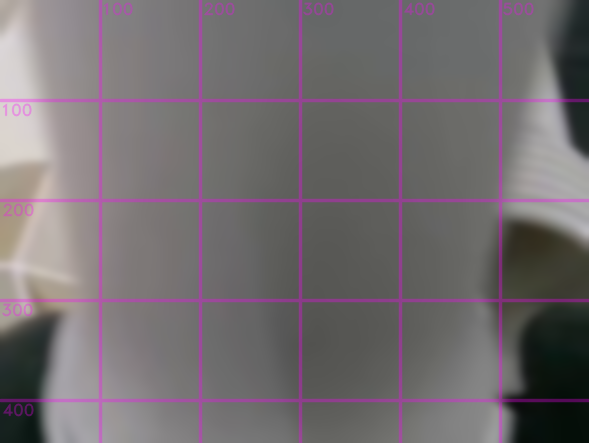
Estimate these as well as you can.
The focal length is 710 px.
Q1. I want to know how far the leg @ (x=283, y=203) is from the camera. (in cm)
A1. It's roughly 5.2 cm from the lens.

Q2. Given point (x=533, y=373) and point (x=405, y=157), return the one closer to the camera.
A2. Point (x=405, y=157) is closest.

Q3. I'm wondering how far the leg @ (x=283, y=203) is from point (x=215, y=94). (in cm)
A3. It comes to 0.9 cm.

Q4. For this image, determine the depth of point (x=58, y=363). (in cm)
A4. It's about 6.6 cm away.

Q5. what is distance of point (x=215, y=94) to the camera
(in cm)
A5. I'd say 4.9 cm.

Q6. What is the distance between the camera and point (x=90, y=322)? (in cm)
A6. I'd say 6.2 cm.

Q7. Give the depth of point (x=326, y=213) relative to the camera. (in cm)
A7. Around 5.3 cm.

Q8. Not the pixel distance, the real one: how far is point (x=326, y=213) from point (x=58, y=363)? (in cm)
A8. My estimate is 3.1 cm.

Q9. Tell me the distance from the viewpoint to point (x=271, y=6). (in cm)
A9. 4.6 cm.

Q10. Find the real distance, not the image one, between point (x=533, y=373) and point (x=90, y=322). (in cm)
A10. The distance is about 4.9 cm.

